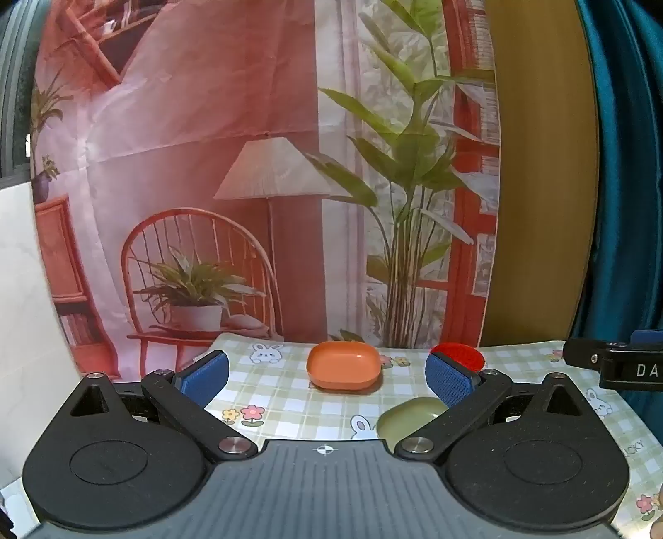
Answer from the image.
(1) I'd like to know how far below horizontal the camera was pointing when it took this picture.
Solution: 18°
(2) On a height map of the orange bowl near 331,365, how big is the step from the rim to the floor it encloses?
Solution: 26mm
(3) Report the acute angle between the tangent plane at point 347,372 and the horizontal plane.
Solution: 2°
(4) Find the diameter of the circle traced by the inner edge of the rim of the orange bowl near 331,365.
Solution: 143mm
